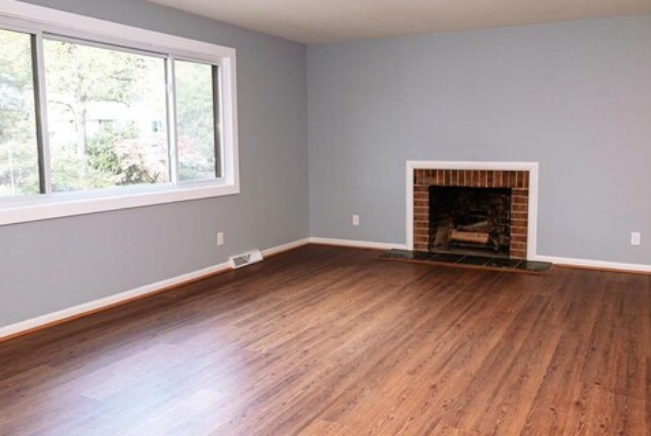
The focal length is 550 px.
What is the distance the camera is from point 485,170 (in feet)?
18.4

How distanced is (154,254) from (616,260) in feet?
13.8

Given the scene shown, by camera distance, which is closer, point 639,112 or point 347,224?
point 639,112

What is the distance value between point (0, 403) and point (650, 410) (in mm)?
3069

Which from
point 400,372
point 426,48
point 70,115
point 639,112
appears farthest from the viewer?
point 426,48

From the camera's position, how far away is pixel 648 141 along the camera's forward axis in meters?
4.79

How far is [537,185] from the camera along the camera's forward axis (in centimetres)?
537

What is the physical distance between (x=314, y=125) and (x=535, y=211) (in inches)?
108

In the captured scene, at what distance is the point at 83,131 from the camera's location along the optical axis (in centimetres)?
417

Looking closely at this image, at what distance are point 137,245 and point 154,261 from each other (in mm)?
245

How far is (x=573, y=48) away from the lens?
5023mm

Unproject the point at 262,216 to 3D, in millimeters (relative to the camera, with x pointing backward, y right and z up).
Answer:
(-5902, -663, 18)

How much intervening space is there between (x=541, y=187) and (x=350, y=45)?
2645 millimetres

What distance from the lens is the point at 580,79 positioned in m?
5.03

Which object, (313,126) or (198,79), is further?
(313,126)

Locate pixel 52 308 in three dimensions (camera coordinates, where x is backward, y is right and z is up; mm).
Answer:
(-3912, -1868, -616)

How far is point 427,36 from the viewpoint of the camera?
571 centimetres

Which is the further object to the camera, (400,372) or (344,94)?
(344,94)

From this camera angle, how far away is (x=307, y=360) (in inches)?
126

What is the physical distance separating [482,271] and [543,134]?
1.49 m

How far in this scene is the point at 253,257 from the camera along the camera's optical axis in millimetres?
5690

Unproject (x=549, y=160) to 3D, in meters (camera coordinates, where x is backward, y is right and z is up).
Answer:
(-5.27, 2.23, 0.57)

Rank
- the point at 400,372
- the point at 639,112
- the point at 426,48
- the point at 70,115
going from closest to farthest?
the point at 400,372 < the point at 70,115 < the point at 639,112 < the point at 426,48
